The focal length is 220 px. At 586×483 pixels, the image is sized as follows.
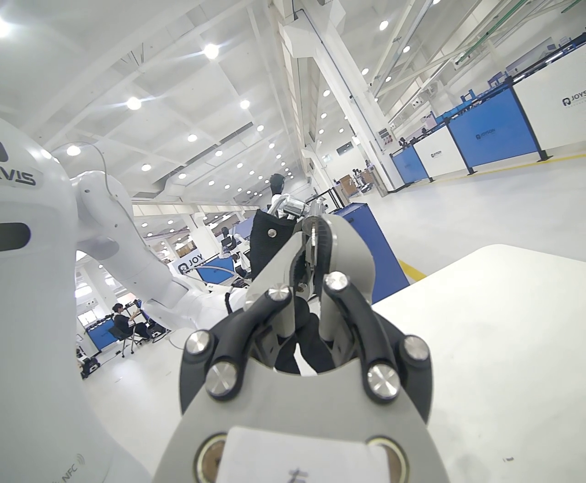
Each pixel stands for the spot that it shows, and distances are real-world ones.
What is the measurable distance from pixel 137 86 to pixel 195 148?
2.077 m

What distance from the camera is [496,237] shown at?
1.704m

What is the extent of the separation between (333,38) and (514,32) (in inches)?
132.70

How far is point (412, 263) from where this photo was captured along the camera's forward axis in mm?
2121

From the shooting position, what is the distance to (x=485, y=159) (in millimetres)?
3326

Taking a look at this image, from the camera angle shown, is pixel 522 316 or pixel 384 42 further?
pixel 384 42

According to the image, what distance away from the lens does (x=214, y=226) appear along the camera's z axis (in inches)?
243.75

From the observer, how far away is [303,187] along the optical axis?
6210 millimetres

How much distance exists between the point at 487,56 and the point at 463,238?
15.431 ft

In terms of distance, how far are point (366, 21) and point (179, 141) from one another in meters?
4.520

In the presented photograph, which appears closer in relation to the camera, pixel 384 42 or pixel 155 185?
pixel 384 42

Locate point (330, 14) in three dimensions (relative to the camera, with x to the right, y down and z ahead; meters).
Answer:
(0.720, -3.710, 3.679)

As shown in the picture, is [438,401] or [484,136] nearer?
[438,401]

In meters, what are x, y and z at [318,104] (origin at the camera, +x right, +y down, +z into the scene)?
(0.760, -3.191, 5.720)

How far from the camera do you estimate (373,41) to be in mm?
4765

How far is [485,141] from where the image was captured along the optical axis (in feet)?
10.486

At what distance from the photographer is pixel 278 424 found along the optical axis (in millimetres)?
53
